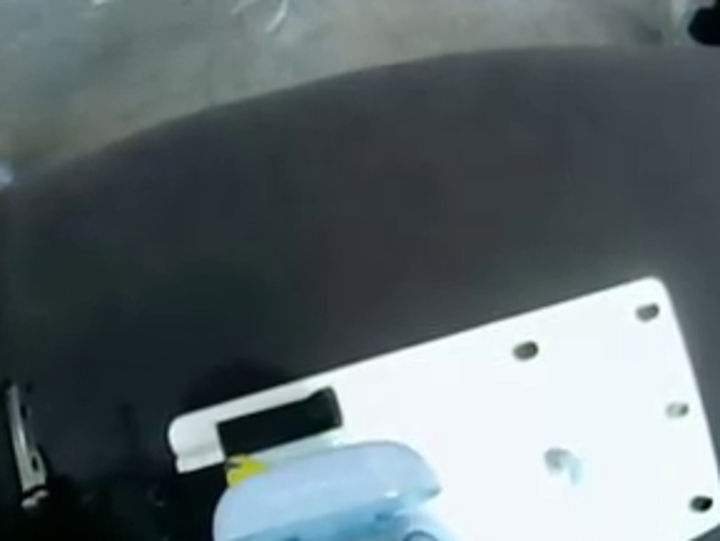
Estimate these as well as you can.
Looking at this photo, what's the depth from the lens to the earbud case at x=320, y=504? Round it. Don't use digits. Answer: Nine centimetres.
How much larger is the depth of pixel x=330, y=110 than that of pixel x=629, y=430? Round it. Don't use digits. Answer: Seven centimetres.
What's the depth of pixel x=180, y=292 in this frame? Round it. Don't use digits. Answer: Twenty-nine centimetres.
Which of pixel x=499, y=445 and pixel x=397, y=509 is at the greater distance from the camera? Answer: Pixel x=499, y=445.
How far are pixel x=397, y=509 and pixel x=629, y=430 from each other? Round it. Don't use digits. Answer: Twenty-one centimetres.
